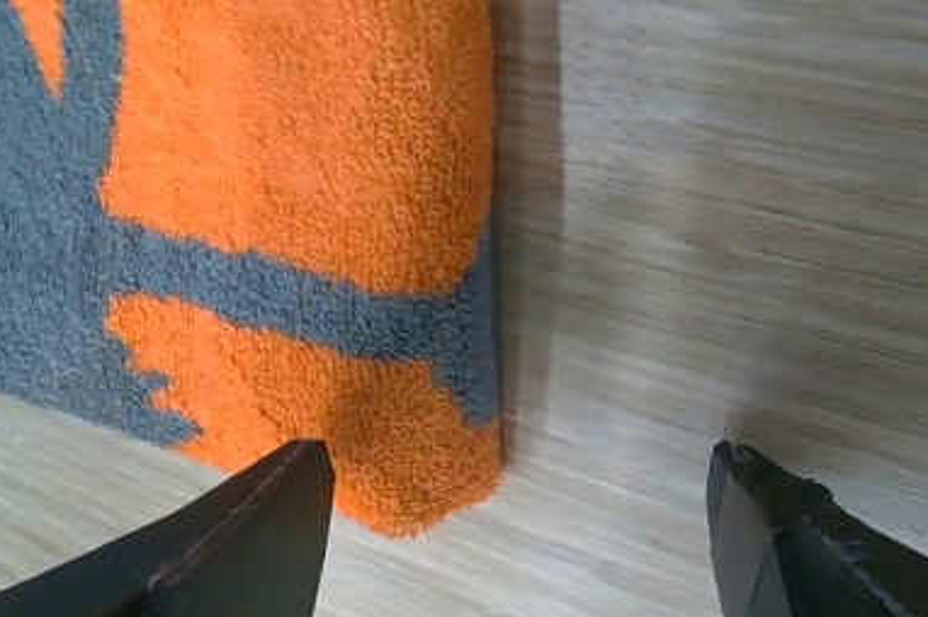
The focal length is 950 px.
lateral correction for the towel located at [122, 47] ... left 64 mm
distance camera to the towel located at [122, 47] ... 152 mm
